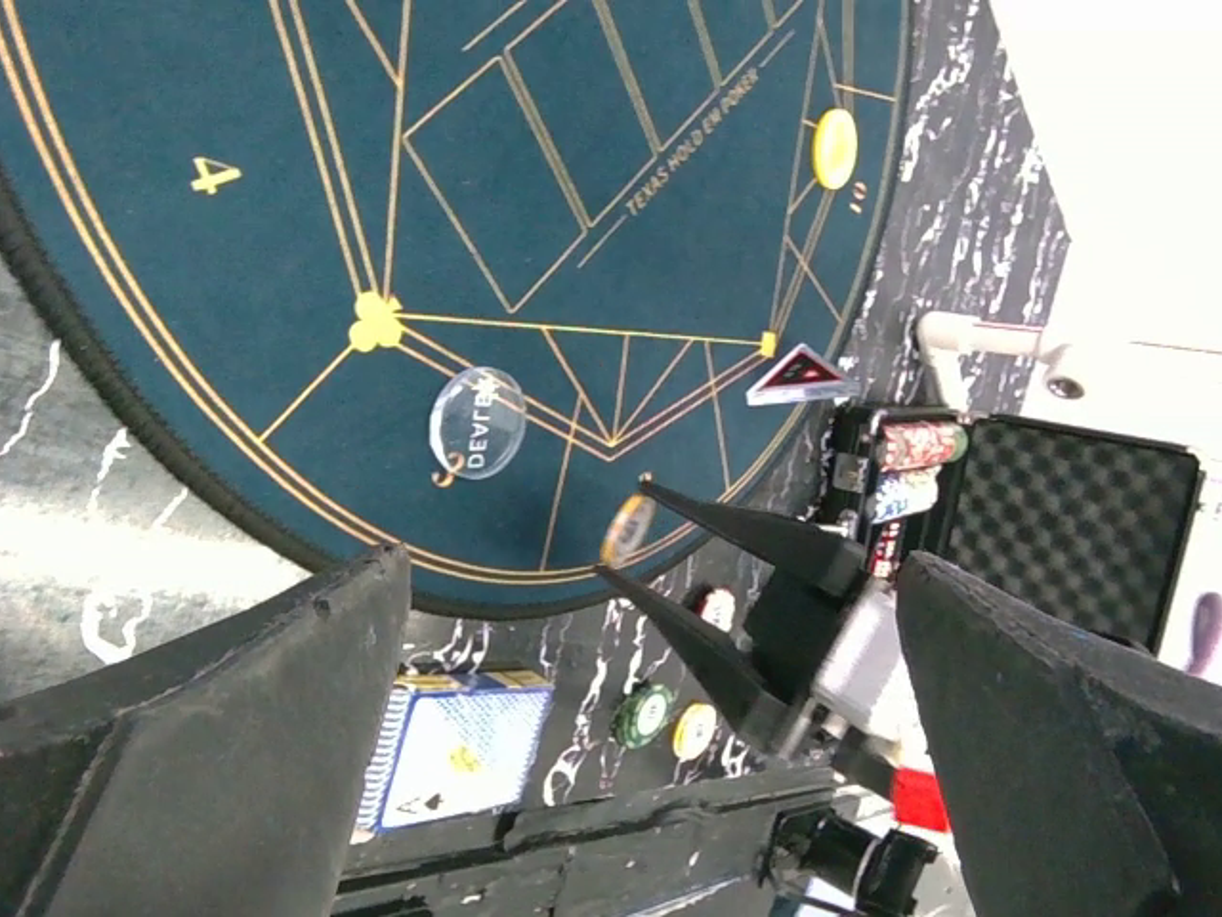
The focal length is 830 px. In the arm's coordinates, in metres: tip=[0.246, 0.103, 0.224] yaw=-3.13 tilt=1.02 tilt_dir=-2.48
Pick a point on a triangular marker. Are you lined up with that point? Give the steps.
Triangular marker: at (802, 381)
Going straight down, the gripper lands at: (162, 393)
Gap right in the image ≈ 0.371 m
Gap up in the image ≈ -0.061 m
Image right, in the arm's axes = (cos(yaw), sin(yaw)) = (cos(-3.13), sin(-3.13)) = (-1.000, -0.012)
Image up, in the arm's axes = (-sin(yaw), cos(yaw)) = (0.012, -1.000)
Move = gap right × image right + gap up × image up = 0.371 × (-1.000, -0.012) + (-0.061) × (0.012, -1.000) = (-0.372, 0.057) m
New position = tip + move = (0.246, 0.103) + (-0.372, 0.057) = (-0.126, 0.160) m
Length of the move = √((-0.372)² + 0.057²) = 0.376 m
Lined up (within 0.02 m)? 0.376 ≥ 0.02, so no
